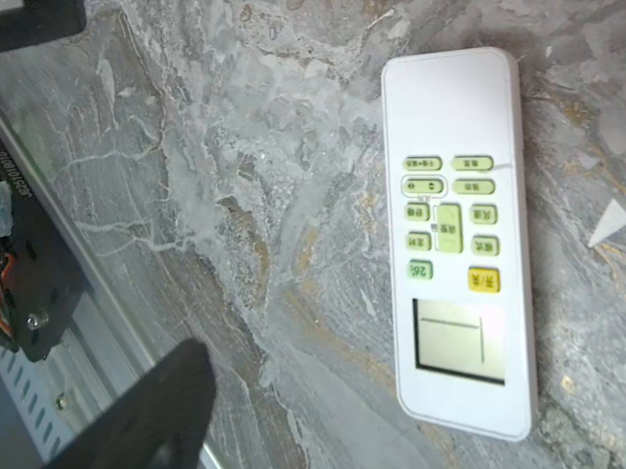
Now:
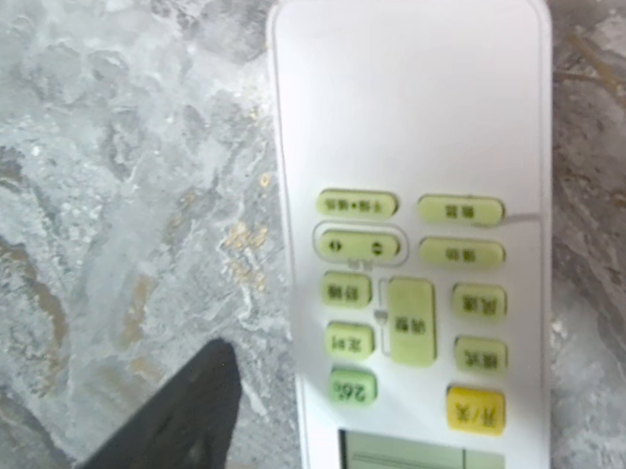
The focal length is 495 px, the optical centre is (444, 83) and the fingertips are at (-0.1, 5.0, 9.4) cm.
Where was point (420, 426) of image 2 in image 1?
[455, 291]
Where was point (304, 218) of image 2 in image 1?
[397, 175]
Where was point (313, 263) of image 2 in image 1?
[400, 201]
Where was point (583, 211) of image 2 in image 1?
[547, 175]
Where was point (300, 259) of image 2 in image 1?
[394, 206]
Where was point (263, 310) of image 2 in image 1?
[375, 245]
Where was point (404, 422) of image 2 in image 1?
[447, 290]
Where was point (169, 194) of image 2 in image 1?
[329, 177]
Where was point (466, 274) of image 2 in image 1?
[476, 198]
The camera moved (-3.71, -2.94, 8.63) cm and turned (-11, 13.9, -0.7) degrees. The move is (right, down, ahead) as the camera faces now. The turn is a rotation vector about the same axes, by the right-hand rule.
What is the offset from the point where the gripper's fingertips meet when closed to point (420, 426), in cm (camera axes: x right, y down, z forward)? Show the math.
Same point in image 1: (455, 291)
Lens distortion: small
With the camera's turn undone = (455, 291) rotated by (11, -13.9, 0.7) degrees = (334, 189)
Shift in y = 189 - 426 = -237 px
Pixels from centre = 189 - 83 = 106 px
Depth = (focal length * move down - pixels from centre * move ahead) / shift = (495 * (-2.94) - 106 * 8.63) / (-237) = (-1455.3 - 914.78) / (-237) = -2370.08 / (-237) = 10.0 cm
Right of the camera: about -0.5 cm
Down from the camera: about 6.5 cm
From the fingertips = (right, down, depth) - fingertips = (-0.5, 6.5, 10.0) - (-0.1, 5.0, 9.4) = (-0.4, 1.5, 0.6) cm
Between the fingers? maybe
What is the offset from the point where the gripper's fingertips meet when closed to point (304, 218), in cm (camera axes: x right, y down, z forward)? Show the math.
Same point in image 1: (397, 175)
Lens distortion: small
With the camera's turn undone = (397, 175) rotated by (11, -13.9, 0.7) degrees = (271, 79)
Shift in y = 79 - 218 = -139 px
Pixels from centre = 79 - 83 = -4 px
Depth = (focal length * move down - pixels from centre * move ahead) / shift = (495 * (-2.94) - (-4) * 8.63) / (-139) = (-1455.3 - (-34.52)) / (-139) = -1420.78 / (-139) = 10.2 cm
Right of the camera: about -2.9 cm
Down from the camera: about 2.6 cm
From the fingertips = (right, down, depth) - fingertips = (-2.9, 2.6, 10.2) - (-0.1, 5.0, 9.4) = (-2.8, -2.4, 0.8) cm
Between the fingers? no
